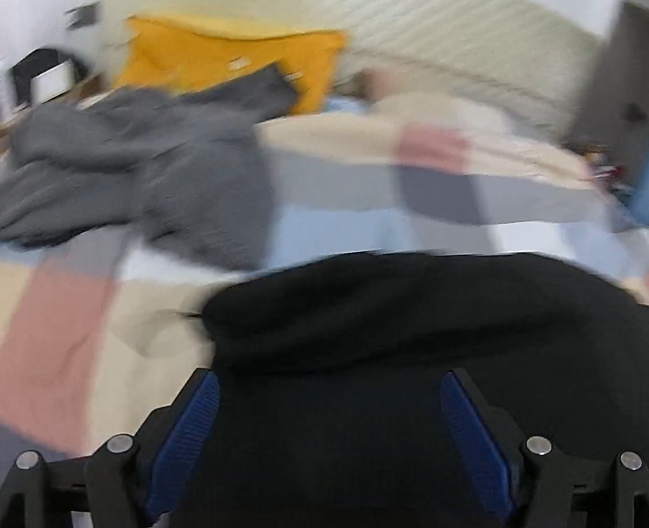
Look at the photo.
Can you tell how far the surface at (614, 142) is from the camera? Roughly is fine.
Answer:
About 113 cm
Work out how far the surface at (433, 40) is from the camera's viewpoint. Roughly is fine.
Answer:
About 91 cm
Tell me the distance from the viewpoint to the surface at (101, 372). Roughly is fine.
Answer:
About 32 cm
